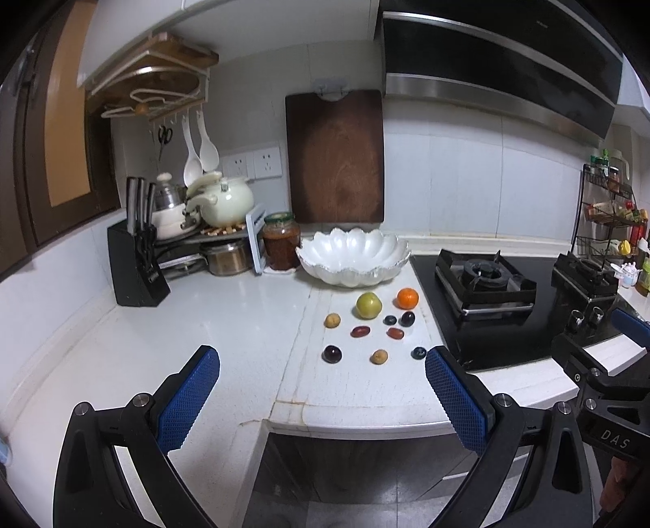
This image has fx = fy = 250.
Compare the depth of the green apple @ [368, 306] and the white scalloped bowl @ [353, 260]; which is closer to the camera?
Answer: The green apple
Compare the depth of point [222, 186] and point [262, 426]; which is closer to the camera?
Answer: Point [262, 426]
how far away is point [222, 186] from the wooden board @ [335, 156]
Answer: 0.312m
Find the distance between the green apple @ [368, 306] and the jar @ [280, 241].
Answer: 0.295m
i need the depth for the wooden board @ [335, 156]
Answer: 0.629m
